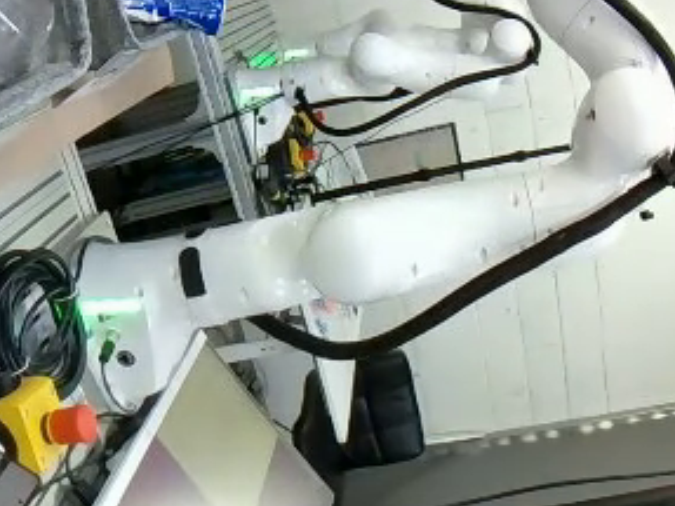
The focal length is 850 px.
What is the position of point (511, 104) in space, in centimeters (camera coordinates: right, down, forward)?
(73.7, -62.8, 351.0)

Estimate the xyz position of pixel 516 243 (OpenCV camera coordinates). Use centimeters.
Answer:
(18.5, -1.2, 87.0)

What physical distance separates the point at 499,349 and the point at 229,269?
3.29m

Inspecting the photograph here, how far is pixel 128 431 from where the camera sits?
3.371 feet

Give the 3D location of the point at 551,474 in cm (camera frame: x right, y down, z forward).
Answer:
(106.6, 105.5, 398.5)

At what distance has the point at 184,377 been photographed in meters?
1.16

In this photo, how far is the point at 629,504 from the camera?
22.16 inches

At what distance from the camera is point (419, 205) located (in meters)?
0.88

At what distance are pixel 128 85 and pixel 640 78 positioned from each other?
554mm

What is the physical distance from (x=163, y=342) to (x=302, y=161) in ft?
4.77

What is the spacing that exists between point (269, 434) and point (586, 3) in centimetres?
78.5

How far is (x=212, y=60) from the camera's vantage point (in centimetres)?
194.0

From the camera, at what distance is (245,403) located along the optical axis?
128.6 cm

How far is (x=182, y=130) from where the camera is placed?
213.7 centimetres

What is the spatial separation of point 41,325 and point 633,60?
2.262 ft

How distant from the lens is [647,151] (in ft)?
2.75

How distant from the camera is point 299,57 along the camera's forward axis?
224.0 cm

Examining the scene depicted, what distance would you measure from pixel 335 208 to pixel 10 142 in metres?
0.38
